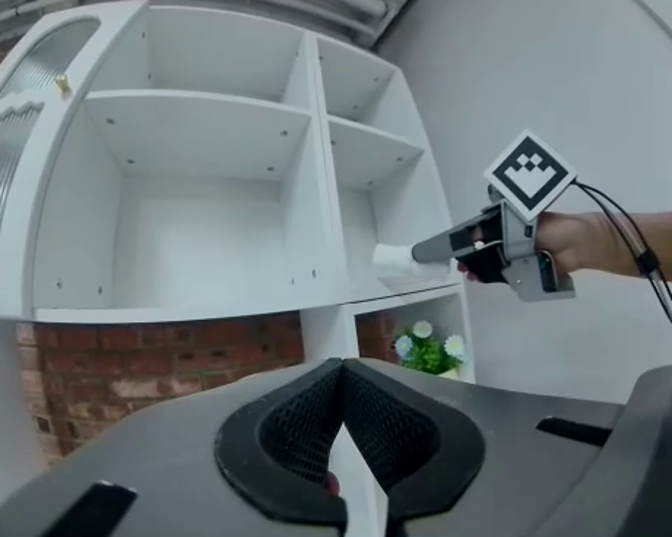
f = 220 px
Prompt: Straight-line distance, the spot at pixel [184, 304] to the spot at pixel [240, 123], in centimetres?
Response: Somewhere around 37.3 cm.

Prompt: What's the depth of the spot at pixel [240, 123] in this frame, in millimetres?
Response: Its depth is about 319 mm.

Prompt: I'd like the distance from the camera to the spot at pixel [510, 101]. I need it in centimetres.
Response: About 50.1 cm from the camera.

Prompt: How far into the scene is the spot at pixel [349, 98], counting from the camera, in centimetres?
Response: It's 59.6 cm away.

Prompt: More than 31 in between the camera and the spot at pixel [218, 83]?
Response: no

